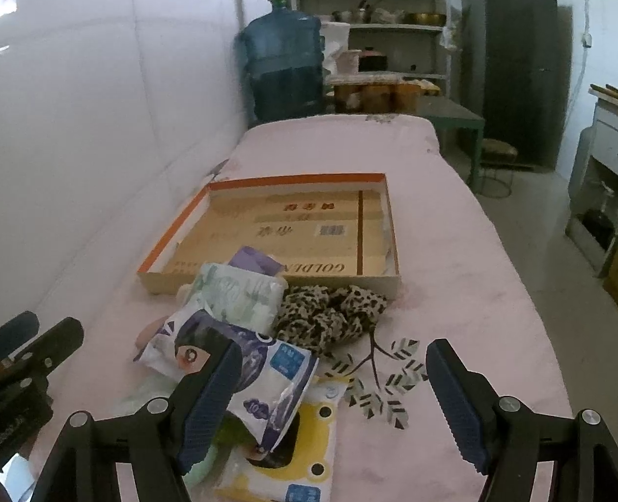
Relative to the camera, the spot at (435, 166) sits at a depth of 0.542 metres.
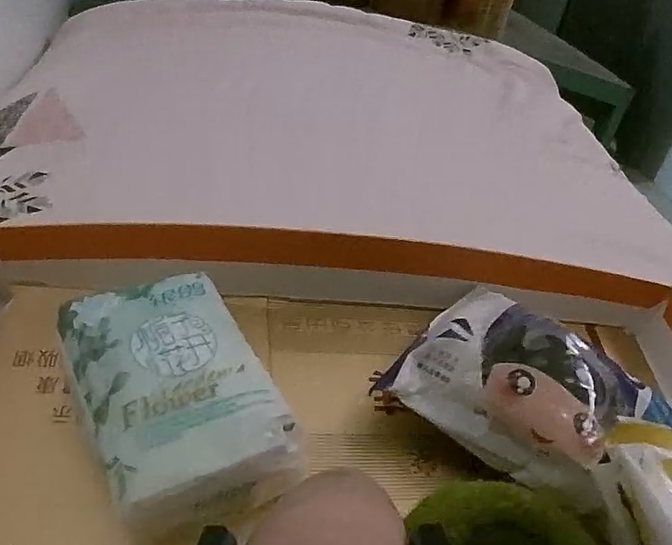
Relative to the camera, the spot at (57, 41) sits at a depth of 0.475 metres.
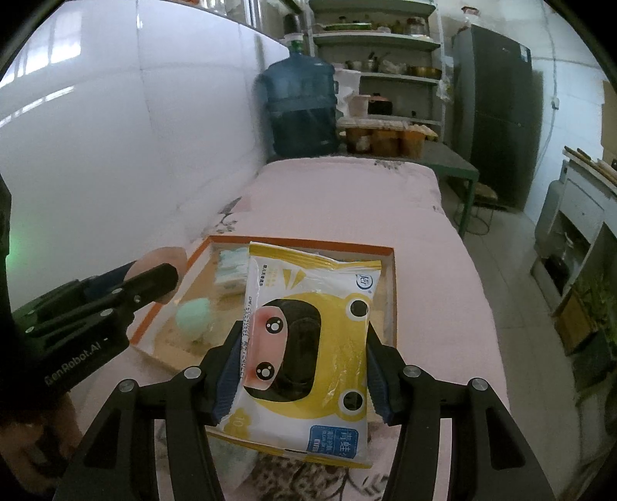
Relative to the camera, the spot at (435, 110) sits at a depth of 1.455 metres.
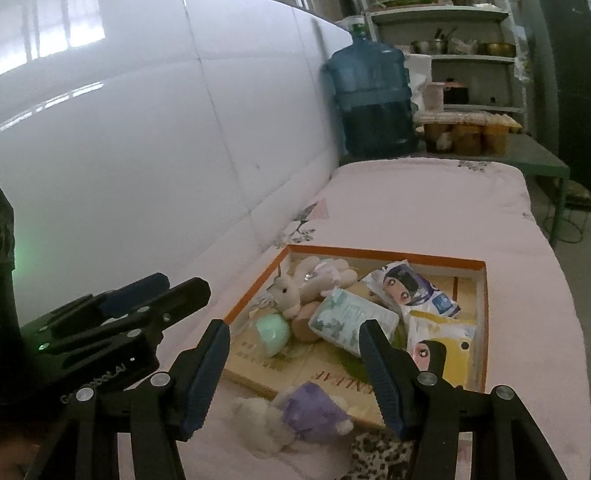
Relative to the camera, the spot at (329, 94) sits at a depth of 0.823 metres.
